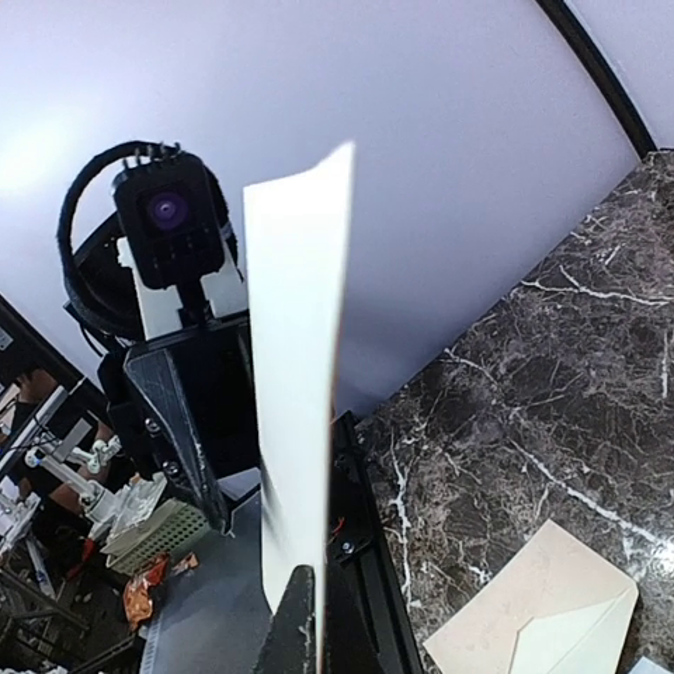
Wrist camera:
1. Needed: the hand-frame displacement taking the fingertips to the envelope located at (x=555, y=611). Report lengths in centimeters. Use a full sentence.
Reaching the envelope located at (x=555, y=611) means the fingers travel 18.7 cm right, 23.7 cm down and 12.0 cm forward.
